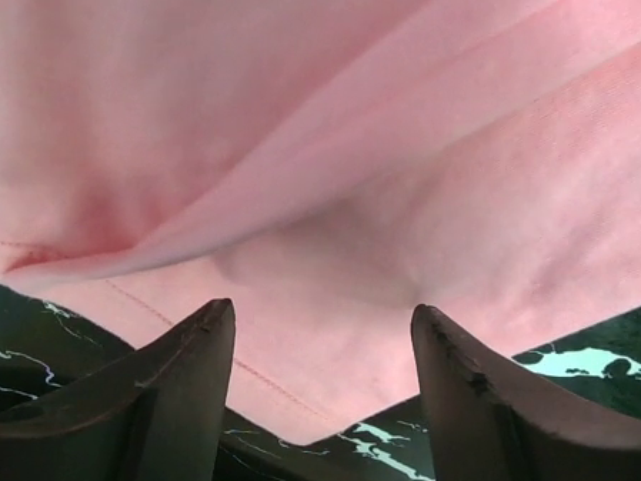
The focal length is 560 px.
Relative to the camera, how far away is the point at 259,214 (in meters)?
0.128

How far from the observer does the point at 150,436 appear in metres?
0.081

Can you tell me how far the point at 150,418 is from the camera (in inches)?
3.19

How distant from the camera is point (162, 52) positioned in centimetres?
12.0

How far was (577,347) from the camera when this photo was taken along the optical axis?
0.165 metres

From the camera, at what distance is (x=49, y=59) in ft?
0.399

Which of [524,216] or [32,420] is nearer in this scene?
[32,420]

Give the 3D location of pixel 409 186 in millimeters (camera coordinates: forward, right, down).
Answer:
(128, 20, -12)

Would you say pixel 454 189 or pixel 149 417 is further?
pixel 454 189

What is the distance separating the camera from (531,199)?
0.407 ft

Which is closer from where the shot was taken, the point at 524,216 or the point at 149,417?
the point at 149,417

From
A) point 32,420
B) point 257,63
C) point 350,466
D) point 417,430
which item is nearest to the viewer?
point 32,420

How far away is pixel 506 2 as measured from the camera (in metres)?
0.088

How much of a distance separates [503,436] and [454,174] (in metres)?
0.063

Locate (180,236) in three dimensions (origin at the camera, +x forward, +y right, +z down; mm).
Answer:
(137, -34, -1)

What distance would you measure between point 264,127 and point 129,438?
0.074 metres

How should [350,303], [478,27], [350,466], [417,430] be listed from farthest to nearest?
[350,466] → [417,430] → [350,303] → [478,27]

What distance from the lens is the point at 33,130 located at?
131 mm

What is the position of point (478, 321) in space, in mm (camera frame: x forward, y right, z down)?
(160, 46, 24)

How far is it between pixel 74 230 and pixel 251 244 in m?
0.046

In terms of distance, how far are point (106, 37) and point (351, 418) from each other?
0.485 feet

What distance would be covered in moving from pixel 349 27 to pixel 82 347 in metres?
0.179

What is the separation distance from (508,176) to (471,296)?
1.68 inches
